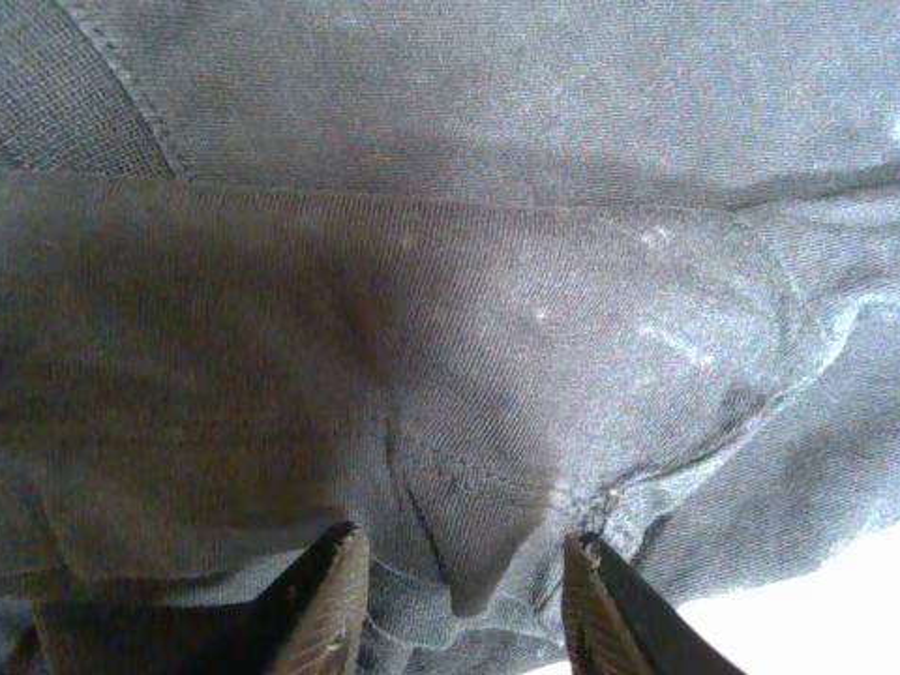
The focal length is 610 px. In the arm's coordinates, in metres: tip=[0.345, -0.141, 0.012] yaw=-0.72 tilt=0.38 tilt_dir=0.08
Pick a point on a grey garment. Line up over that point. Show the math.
Grey garment: pixel (194, 368)
Where the gripper would land: (455, 537)
Gap right in the picture ≈ -0.039 m
Gap up in the picture ≈ 0.029 m
Picture right, in the arm's axes = (cos(yaw), sin(yaw)) = (cos(-0.72), sin(-0.72)) = (0.752, -0.659)
Picture up, in the arm's axes = (-sin(yaw), cos(yaw)) = (0.659, 0.752)
Move = gap right × picture right + gap up × picture up = -0.039 × (0.752, -0.659) + 0.029 × (0.659, 0.752) = (-0.010, 0.048) m
Goal = tip + move = (0.345, -0.141) + (-0.010, 0.048) = (0.335, -0.093) m
Length of the move = √((-0.010)² + 0.048²) = 0.049 m
Lined up already (within 0.02 m)? 0.049 ≥ 0.02, so no
